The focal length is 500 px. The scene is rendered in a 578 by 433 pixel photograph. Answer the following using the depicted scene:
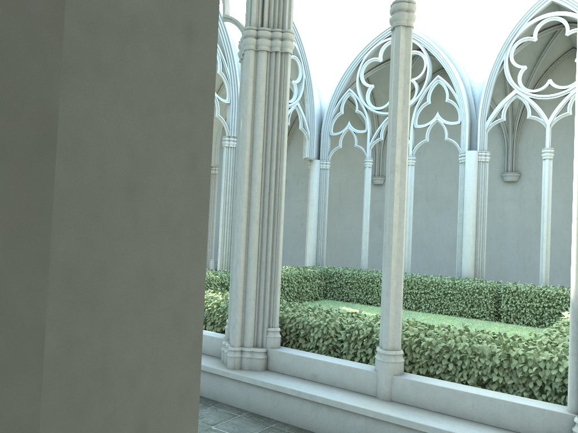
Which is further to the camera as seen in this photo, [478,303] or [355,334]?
[478,303]

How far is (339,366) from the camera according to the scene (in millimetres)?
4860

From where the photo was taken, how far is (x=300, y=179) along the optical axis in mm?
20749

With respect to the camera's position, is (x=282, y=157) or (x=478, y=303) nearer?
(x=282, y=157)

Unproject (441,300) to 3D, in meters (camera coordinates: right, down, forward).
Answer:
(3.58, 1.98, 11.75)

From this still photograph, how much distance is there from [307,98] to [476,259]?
6.44 metres

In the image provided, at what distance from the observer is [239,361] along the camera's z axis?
5.34 m

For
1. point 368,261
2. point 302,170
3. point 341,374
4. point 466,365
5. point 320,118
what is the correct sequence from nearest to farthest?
point 466,365
point 341,374
point 320,118
point 368,261
point 302,170

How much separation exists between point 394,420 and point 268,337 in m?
1.70

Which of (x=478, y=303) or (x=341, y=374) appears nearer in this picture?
(x=341, y=374)

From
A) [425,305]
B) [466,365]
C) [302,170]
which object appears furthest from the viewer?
[302,170]

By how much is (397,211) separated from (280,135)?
1621 millimetres

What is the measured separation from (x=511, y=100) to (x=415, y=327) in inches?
357

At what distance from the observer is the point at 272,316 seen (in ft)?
17.8

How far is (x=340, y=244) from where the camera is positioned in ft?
63.8

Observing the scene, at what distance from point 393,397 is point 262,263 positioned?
6.24ft

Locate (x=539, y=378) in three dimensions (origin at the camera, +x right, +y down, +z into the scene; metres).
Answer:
(2.18, 1.41, 4.35)

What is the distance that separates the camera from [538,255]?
15.4 m

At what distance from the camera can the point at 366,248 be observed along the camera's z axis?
14.2 meters

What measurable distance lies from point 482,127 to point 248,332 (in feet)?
31.0

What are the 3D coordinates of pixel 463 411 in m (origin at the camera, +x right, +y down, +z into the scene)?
(1.45, 1.62, 4.16)

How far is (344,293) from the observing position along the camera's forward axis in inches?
523

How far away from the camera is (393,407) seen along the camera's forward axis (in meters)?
4.36
